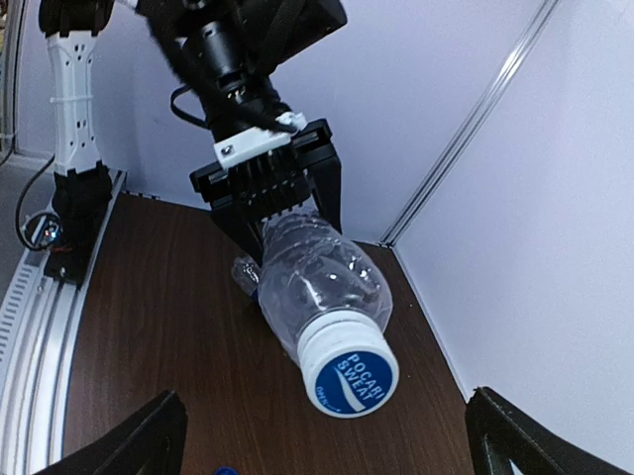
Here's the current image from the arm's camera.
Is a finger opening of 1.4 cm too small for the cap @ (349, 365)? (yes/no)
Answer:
yes
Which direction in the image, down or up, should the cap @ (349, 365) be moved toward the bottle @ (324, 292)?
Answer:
up
